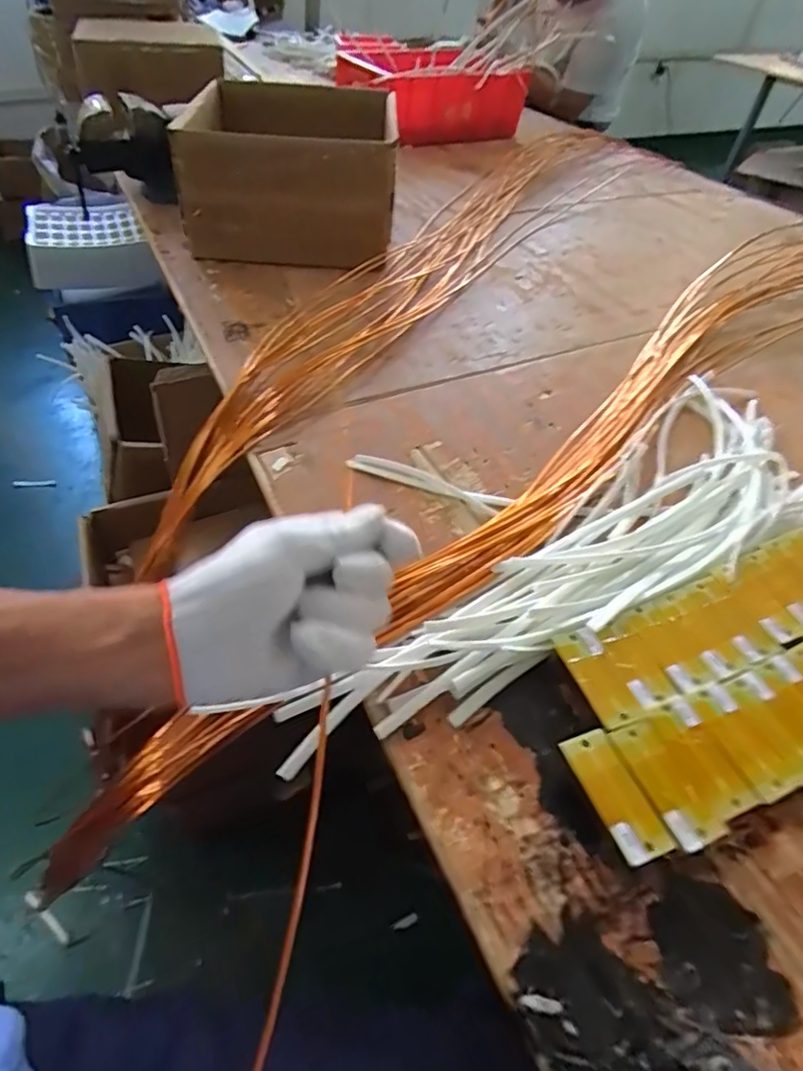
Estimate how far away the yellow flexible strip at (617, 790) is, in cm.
35.2
